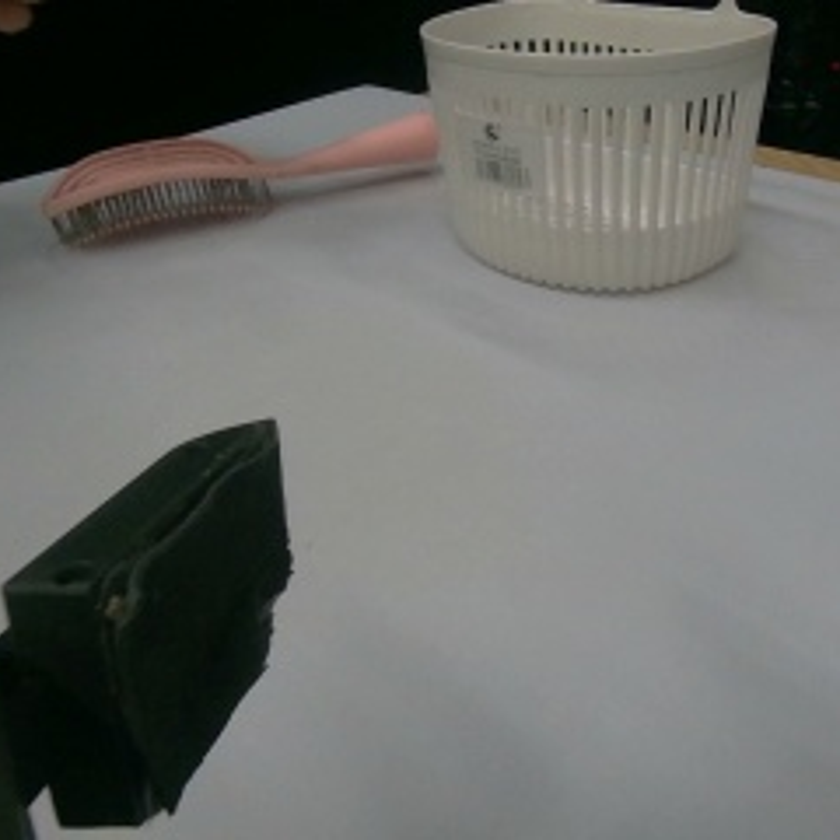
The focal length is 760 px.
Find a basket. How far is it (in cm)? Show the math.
Location: (589, 173)
Opposite edges: (439, 145), (754, 145)
Size in the image = 754 − 439 = 315 px
True size ≈ 13.8 cm
Depth = focal length × true size ÷ size in the image = 760 × 13.8 ÷ 315 = 33.3 cm
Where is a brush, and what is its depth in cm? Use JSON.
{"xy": [155, 187], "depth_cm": 43.5}
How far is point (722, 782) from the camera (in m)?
0.163
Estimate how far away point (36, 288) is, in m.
0.380
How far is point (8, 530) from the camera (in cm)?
23.8
